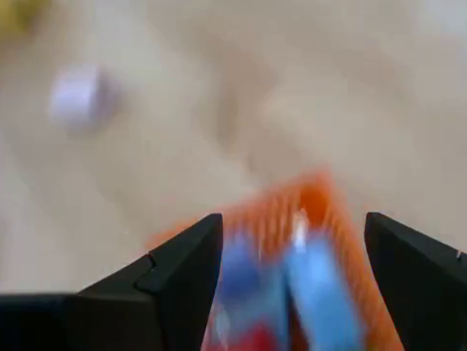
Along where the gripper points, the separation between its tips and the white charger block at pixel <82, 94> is 0.19 m.
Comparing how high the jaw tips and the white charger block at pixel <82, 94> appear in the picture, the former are lower.
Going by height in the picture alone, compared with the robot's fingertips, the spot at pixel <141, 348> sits lower.
